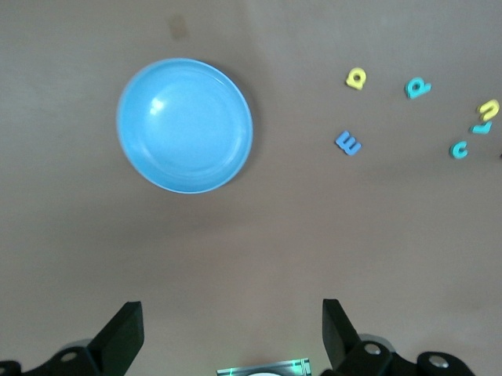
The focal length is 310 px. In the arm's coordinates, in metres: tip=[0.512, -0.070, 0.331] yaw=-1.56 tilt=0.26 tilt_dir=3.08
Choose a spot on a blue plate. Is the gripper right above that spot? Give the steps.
Blue plate: at (185, 123)
Going straight down, the gripper lands at: (250, 156)
Gap right in the picture ≈ -0.099 m
Gap up in the picture ≈ 0.054 m
Picture right, in the arm's axes = (cos(yaw), sin(yaw)) = (cos(-1.56), sin(-1.56)) = (0.011, -1.000)
Picture up, in the arm's axes = (-sin(yaw), cos(yaw)) = (1.000, 0.011)
Move = gap right * picture right + gap up * picture up = -0.099 * (0.011, -1.000) + 0.054 * (1.000, 0.011) = (0.053, 0.100) m
New position = tip + move = (0.512, -0.070) + (0.053, 0.100) = (0.565, 0.030) m
Length of the move = sqrt(0.053^2 + 0.100^2) = 0.113 m
Lined up (within 0.02 m)? 0.113 >= 0.02, so no
